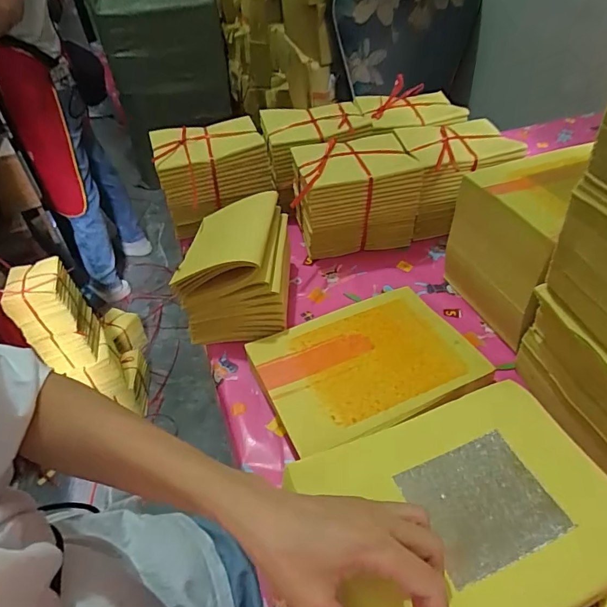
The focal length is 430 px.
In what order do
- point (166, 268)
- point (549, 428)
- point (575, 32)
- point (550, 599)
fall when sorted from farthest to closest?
point (166, 268)
point (575, 32)
point (549, 428)
point (550, 599)

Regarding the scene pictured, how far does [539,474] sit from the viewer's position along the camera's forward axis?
33.8 cm

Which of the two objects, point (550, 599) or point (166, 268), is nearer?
point (550, 599)

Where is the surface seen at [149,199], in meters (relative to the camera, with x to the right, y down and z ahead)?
(-0.764, -0.520, 2.175)

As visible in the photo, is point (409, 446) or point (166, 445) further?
point (409, 446)

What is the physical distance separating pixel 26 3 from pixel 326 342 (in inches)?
51.61

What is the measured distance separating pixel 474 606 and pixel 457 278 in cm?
39.8

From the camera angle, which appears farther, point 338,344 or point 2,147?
point 2,147

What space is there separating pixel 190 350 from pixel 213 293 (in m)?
1.000

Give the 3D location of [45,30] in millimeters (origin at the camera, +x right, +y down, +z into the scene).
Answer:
(-764, -809, 1311)

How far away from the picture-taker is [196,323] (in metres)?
0.519

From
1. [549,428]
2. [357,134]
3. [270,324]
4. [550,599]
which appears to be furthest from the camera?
[357,134]

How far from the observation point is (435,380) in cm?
45.4

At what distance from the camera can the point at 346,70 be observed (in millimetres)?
1211

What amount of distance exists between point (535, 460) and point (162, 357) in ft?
4.371

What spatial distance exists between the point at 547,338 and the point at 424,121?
403 millimetres

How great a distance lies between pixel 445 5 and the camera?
120.2cm

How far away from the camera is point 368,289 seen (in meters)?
0.601

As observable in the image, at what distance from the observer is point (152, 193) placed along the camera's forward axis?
2.194 m

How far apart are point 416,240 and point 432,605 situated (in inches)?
20.19

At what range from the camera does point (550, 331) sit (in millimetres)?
427

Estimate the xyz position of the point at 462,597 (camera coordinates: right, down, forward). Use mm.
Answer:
(107, 197, 283)

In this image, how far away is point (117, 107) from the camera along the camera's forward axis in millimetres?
2433
